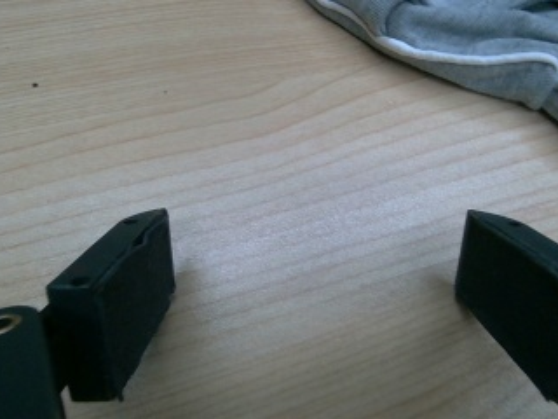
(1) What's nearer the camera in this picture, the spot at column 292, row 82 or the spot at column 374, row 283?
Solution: spot at column 374, row 283
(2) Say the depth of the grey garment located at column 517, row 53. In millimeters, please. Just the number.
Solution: 127
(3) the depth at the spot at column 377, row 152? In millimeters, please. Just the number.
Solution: 124
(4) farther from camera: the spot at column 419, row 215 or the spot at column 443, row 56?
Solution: spot at column 443, row 56
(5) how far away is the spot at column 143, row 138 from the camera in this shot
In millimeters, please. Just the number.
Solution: 127
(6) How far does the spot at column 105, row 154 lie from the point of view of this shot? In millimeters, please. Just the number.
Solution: 124
